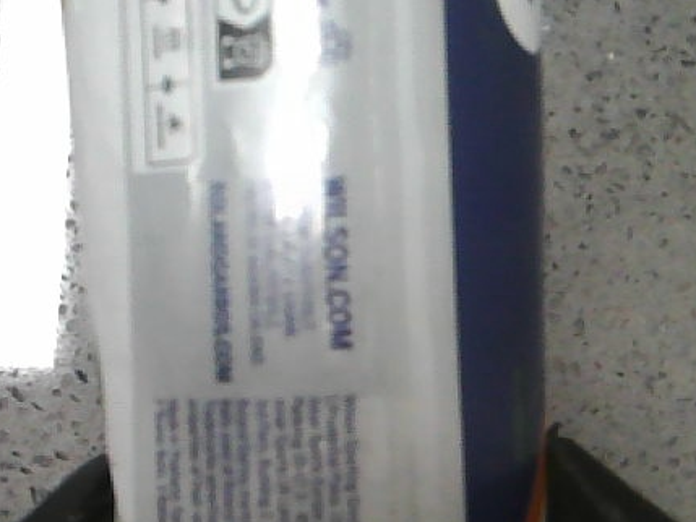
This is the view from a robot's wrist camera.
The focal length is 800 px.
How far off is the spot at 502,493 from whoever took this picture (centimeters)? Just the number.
10.0
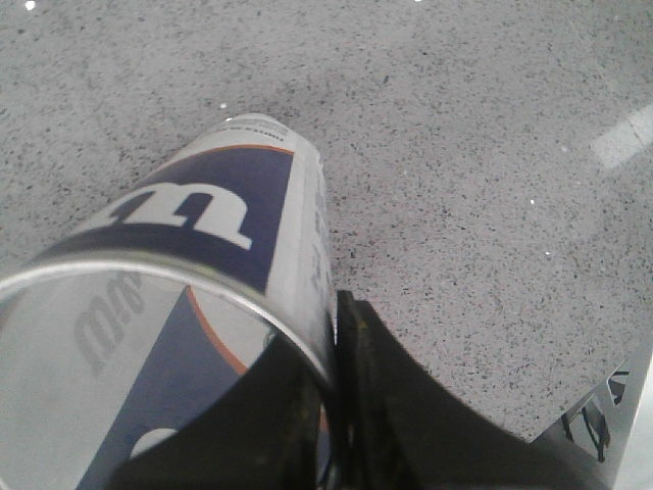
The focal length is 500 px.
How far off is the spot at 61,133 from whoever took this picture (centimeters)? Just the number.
27.5
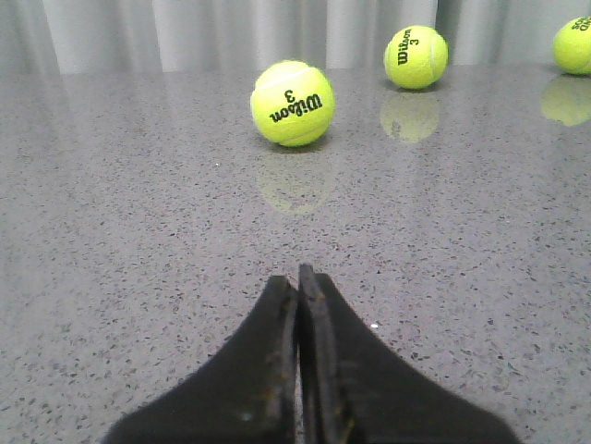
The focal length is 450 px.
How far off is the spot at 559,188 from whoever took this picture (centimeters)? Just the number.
30.1
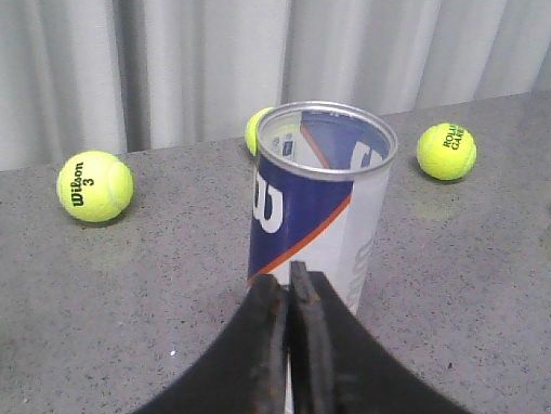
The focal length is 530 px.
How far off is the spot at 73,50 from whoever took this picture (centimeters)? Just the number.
56.0
